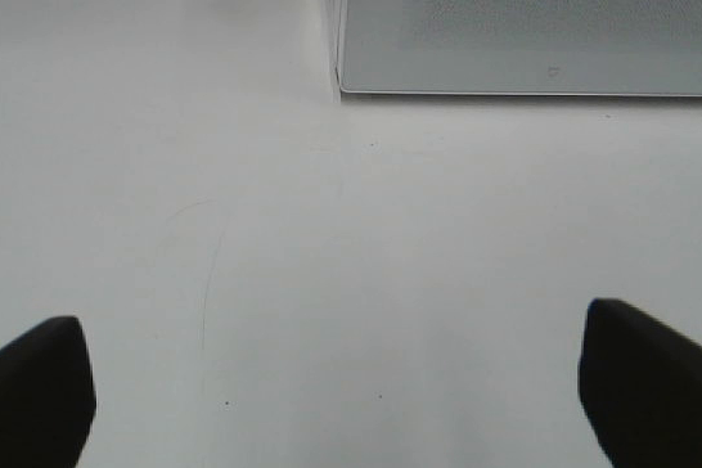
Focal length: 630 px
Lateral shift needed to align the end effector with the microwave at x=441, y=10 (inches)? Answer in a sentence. Taken left-right from the claw, the microwave at x=441, y=10 is located 3.3 in to the right.
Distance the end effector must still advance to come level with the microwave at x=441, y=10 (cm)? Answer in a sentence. The axial distance from the jaws to the microwave at x=441, y=10 is 40.0 cm.
